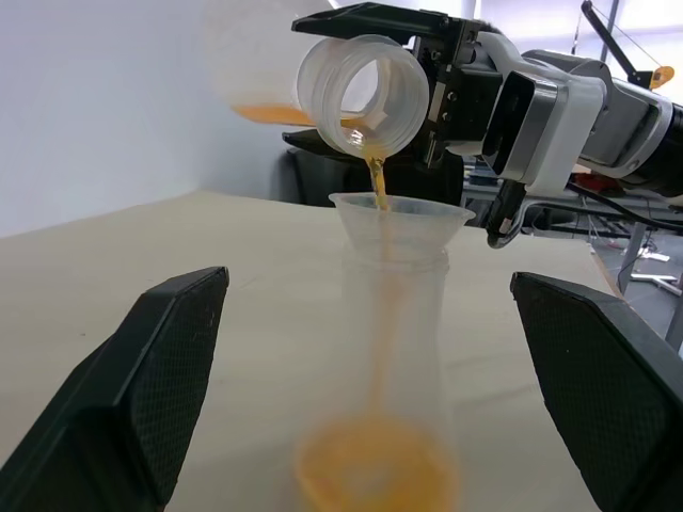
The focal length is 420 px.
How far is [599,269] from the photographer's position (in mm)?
596

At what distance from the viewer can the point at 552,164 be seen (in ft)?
0.597

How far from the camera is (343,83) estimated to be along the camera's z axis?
180mm

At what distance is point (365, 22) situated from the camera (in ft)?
0.597

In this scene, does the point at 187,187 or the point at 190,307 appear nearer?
the point at 190,307

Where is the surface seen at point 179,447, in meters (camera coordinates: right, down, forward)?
(-0.028, 0.033, 0.072)

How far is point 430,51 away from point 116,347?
190 millimetres

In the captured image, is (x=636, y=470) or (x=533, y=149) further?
(x=533, y=149)

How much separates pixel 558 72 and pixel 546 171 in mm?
44

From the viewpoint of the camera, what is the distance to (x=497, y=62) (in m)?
0.200

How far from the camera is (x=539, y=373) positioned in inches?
3.46

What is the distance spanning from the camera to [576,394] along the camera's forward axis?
7.3 centimetres

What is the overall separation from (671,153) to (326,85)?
22.3 centimetres

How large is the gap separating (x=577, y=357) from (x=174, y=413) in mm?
71

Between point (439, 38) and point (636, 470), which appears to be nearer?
point (636, 470)

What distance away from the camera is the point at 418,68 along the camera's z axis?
0.183 m

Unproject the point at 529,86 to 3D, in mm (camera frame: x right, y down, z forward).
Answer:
(80, -72, 176)
